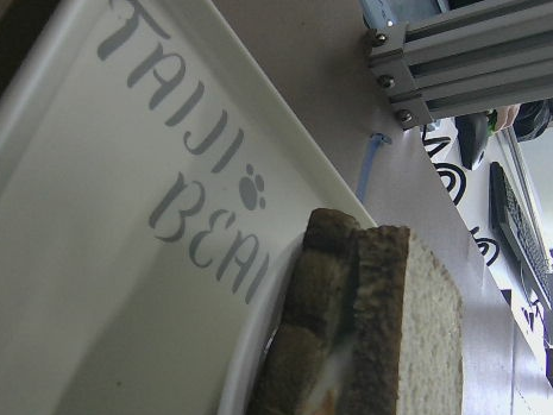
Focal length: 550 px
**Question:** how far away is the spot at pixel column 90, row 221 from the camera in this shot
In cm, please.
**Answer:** Along the camera's viewing axis, the spot at pixel column 90, row 221 is 16.3 cm out.

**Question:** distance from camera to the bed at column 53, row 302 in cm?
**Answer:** I don't see the bed anywhere in the frame.

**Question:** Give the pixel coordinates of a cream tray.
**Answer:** column 2, row 327

